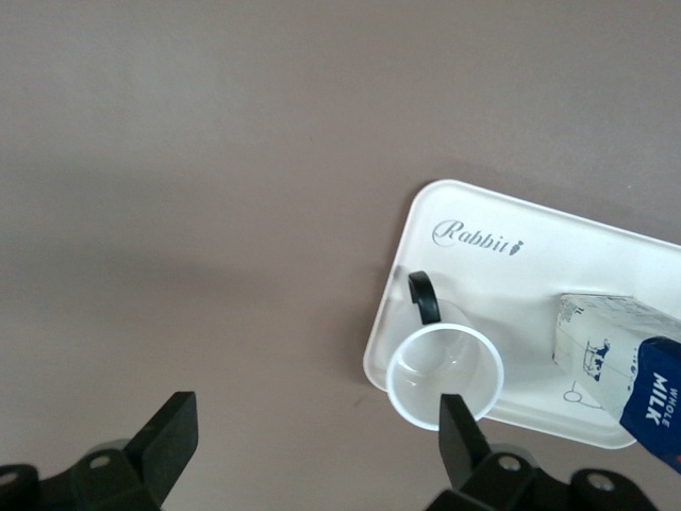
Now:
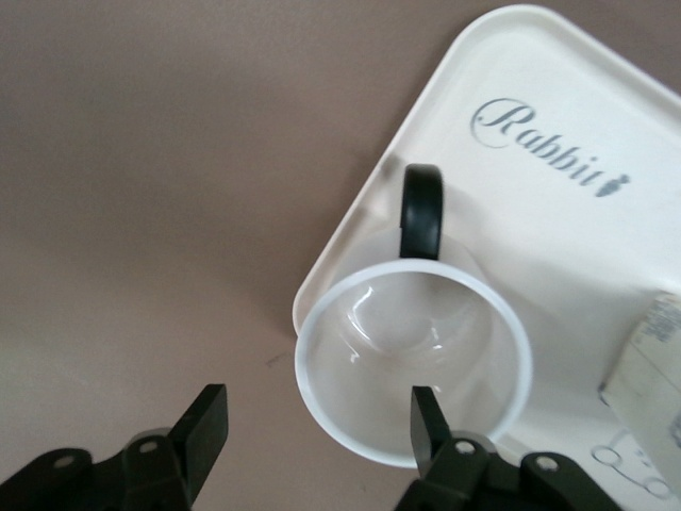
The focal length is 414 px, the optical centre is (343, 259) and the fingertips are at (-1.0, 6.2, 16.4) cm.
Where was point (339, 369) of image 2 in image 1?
[407, 393]
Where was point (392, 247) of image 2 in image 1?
[416, 320]
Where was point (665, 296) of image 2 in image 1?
[564, 296]
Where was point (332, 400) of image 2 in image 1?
[413, 410]
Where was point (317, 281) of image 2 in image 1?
[374, 346]
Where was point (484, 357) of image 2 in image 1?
[479, 361]
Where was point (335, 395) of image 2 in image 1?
[412, 407]
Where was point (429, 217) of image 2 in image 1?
[430, 301]
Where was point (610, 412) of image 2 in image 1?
[562, 369]
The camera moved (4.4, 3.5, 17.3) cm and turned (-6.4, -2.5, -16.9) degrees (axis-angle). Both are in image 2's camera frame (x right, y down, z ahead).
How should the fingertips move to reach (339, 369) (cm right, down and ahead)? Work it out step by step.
In image 1: (407, 393)
Lens distortion: small
Without the rotation = (407, 393) rotated by (6.4, 2.5, 16.9) degrees = (389, 360)
Parallax in x = 389 - 339 = 50 px
Pixels from centre = 389 - 343 = 46 px
Depth = (focal length × move right - pixels from centre × move ahead) / parallax = (414 × 4.4 - 46 × 17.3) / 50 = (1821.6 - 795.8) / 50 = 1025.8 / 50 = 20.5 cm
Right of the camera = (x - centre x) × depth / focal length = (339 - 343) × 20.5 / 414 = -0.2 cm
Down from the camera = (y - centre y) × depth / focal length = (369 - 259) × 20.5 / 414 = 5.4 cm
From the fingertips = (right, down, depth) - fingertips = (-0.2, 5.4, 20.5) - (-1.0, 6.2, 16.4) = (0.8, -0.8, 4.1) cm
Between the fingers? no
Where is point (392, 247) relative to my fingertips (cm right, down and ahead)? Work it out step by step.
In image 1: (416, 320)
Lens distortion: small
Without the rotation = (416, 320) rotated by (6.4, 2.5, 16.9) degrees = (419, 295)
Parallax in y = 295 - 247 = 48 px
Pixels from centre = 295 - 259 = 36 px
Depth = (focal length × move down - pixels from centre × move ahead) / parallax = (414 × 3.5 - 36 × 17.3) / 48 = (1449 - 622.8) / 48 = 826.2 / 48 = 17.2 cm
Right of the camera = (x - centre x) × depth / focal length = (392 - 343) × 17.2 / 414 = 2.0 cm
Down from the camera = (y - centre y) × depth / focal length = (247 - 259) × 17.2 / 414 = -0.5 cm
From the fingertips = (right, down, depth) - fingertips = (2.0, -0.5, 17.2) - (-1.0, 6.2, 16.4) = (3.0, -6.7, 0.8) cm
Between the fingers? no
